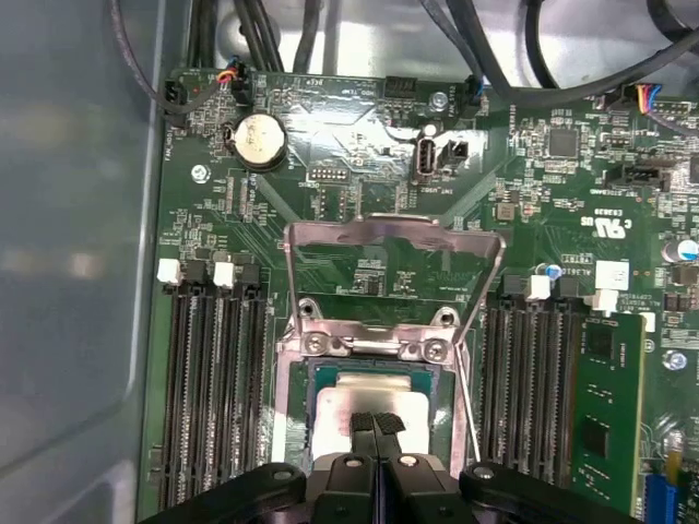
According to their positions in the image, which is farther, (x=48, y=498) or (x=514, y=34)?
(x=514, y=34)

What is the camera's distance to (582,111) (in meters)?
0.18

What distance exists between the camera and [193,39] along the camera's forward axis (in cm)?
19.1

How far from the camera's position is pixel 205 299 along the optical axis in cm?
16.9

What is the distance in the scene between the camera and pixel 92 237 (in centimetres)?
13.6

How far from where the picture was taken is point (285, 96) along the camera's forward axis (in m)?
0.18

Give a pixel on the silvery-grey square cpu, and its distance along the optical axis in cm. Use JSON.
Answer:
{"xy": [370, 391], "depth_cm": 16.5}

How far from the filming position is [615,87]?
169 mm

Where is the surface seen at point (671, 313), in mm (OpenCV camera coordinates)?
(131, 19, 174)

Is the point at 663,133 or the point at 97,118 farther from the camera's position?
the point at 663,133

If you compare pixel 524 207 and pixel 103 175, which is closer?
pixel 103 175

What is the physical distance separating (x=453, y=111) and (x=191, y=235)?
0.386 feet

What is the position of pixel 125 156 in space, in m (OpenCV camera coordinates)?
(-0.079, -0.039, 0.153)

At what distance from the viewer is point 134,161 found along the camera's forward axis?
0.524ft

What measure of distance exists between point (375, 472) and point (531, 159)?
13.5 centimetres

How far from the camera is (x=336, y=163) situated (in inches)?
6.91

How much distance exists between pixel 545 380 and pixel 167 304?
0.15 meters

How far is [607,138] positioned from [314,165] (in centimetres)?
12.1
